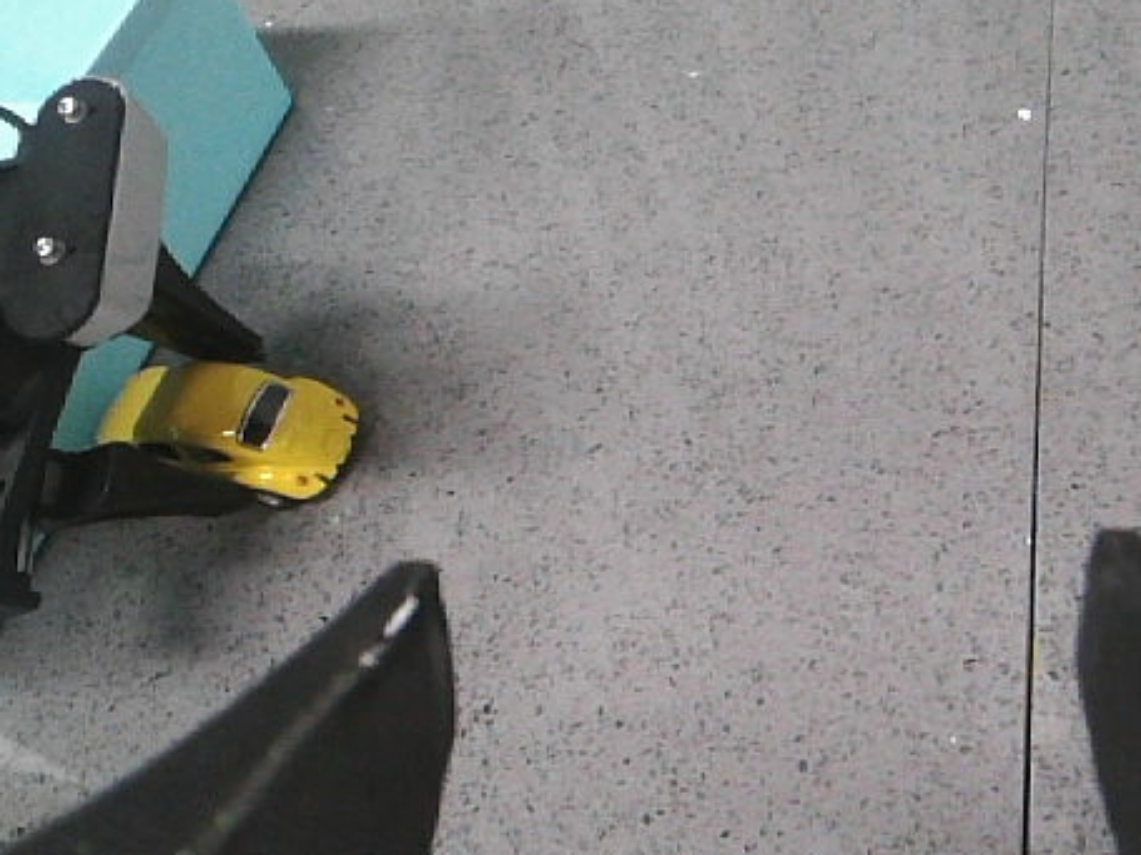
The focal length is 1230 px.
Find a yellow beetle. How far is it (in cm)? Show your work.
Pixel: (272, 432)
Endpoints: (213, 472), (251, 366)
Apparent span = √((251 - 213)² + (472 - 366)²) = 113 px
Physical span ≈ 3.9 cm
Depth = focal length × physical span / apparent span = 1230 × 3.9 / 113 = 42.5 cm
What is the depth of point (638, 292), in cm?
47.1
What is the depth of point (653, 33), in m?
0.561
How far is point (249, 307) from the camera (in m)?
0.514
